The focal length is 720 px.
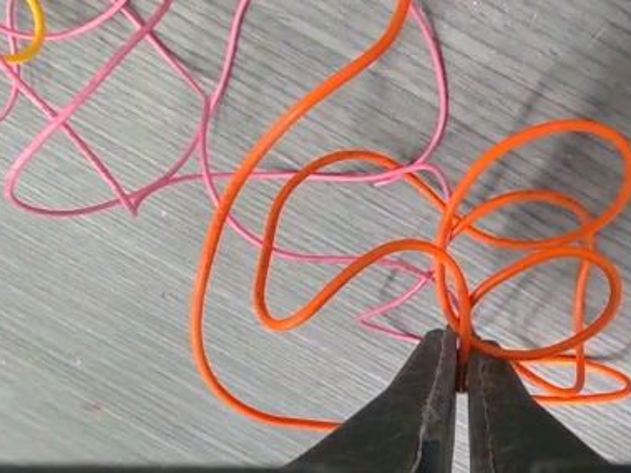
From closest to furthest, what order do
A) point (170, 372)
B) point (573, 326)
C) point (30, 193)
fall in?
point (573, 326)
point (30, 193)
point (170, 372)

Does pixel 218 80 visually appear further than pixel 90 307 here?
No

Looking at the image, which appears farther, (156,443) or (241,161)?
(156,443)

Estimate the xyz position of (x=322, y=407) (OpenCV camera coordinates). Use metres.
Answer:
(0.003, 0.052, 0.221)

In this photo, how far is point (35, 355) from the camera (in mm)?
269

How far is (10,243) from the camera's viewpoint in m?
0.238

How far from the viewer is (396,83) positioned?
151 millimetres

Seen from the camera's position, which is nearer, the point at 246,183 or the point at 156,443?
the point at 246,183

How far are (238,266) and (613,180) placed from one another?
4.08 inches

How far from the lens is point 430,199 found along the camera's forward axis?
0.162 m

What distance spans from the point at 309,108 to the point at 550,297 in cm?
7.0

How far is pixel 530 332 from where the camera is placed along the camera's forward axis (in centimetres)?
17.0

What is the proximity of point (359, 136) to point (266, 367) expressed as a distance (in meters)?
0.089

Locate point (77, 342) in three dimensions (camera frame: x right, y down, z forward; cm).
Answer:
(-7.5, 3.5, 25.4)

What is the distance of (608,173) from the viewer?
13.9cm

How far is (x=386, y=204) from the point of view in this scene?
0.169m

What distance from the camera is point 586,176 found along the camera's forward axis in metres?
0.142

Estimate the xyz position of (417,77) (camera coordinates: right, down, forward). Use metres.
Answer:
(0.021, -0.033, 0.148)

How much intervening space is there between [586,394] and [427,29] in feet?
0.322

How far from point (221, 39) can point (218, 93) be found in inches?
0.53

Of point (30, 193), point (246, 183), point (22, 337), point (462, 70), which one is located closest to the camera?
point (462, 70)

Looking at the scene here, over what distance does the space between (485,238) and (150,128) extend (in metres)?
0.086

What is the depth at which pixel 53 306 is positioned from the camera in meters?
0.248
